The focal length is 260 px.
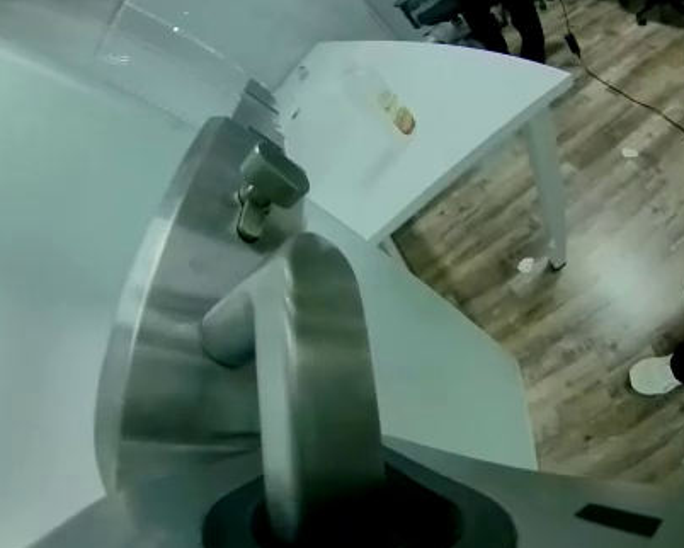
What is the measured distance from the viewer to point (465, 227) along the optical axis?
1100 millimetres

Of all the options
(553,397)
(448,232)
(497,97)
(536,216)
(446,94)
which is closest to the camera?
(497,97)

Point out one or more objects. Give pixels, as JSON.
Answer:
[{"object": "lever", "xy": [313, 371]}]

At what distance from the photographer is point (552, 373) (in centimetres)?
66.4

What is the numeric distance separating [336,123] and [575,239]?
3.063 ft

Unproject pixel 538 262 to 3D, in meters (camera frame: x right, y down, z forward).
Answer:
(0.733, -0.060, 0.830)

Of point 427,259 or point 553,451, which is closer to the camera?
point 553,451

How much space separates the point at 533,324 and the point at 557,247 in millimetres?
277

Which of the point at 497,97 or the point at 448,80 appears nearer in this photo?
the point at 497,97

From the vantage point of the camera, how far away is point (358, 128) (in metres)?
0.659

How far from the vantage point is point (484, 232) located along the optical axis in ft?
3.380

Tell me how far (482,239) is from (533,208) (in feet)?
0.819

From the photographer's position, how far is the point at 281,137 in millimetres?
1110

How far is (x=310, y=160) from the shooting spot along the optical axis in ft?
2.575

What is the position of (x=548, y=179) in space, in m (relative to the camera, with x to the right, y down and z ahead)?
(0.470, -0.231, 0.489)

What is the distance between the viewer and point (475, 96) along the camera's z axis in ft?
1.332

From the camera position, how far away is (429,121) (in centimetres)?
46.8

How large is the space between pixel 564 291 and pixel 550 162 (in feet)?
1.721
